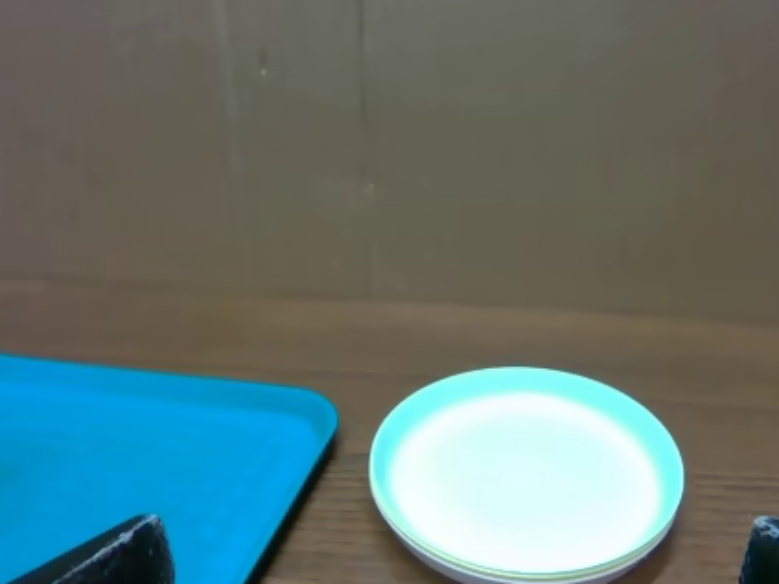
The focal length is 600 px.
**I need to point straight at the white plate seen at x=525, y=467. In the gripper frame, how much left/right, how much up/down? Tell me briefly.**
You'd move 4.5 centimeters to the right and 16.9 centimeters down.

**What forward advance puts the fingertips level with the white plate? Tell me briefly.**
Approximately 24.2 centimeters.

